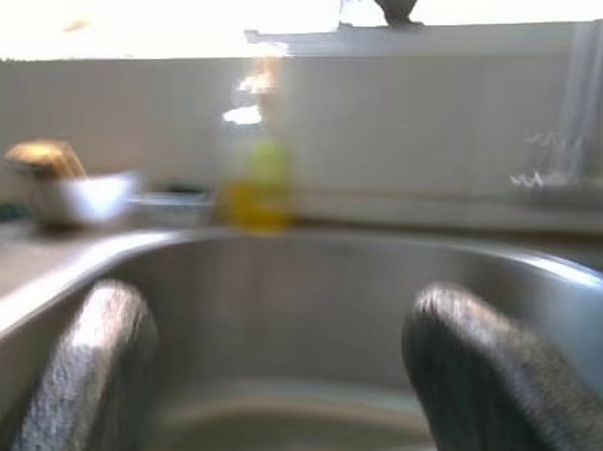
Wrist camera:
[request] Which horizontal direction in the frame leads the soap bottle to the white bowl at pixel (96, 200)?
[reply] Left
[request] Is the soap bottle more than 200 millimetres in width? Return a boolean.
[reply] False
[request] Is the white bowl at pixel (96, 200) slimmer than 120 millimetres? Return a boolean.
[reply] True
